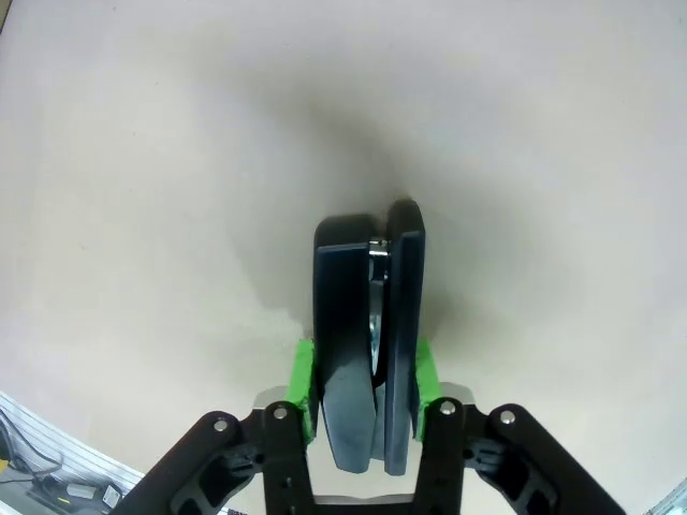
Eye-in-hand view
When the point at x=137, y=207 and the point at x=485, y=373 are compared by distance to the camera, the closer is the point at x=137, y=207.
The point at x=642, y=221 appears at a camera distance of 5 in.
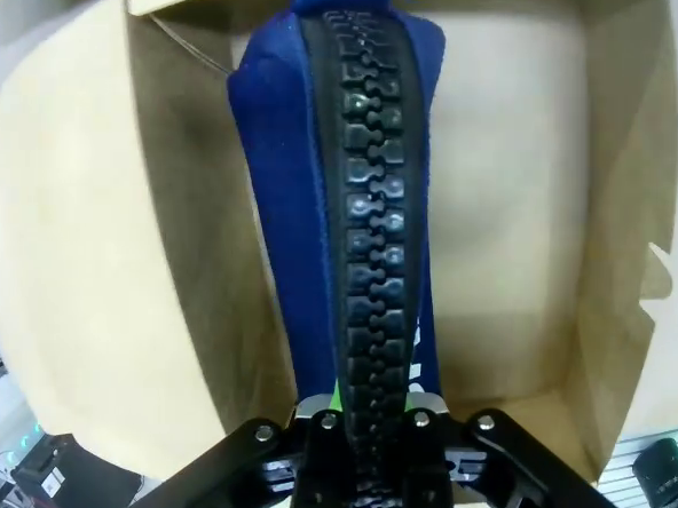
When the point at x=570, y=80 and the point at x=282, y=393 are compared by distance to the camera, the closer is the point at x=570, y=80.
The point at x=600, y=445 appears at a camera distance of 7 in.
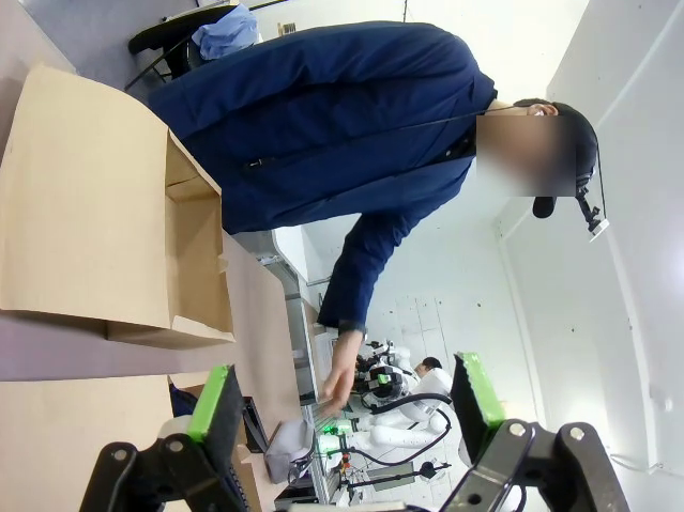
When the point at x=246, y=377 and the point at x=608, y=410 are compared by distance to the camera, the closer is the point at x=246, y=377.
The point at x=596, y=400 appears at a camera distance of 86 in.
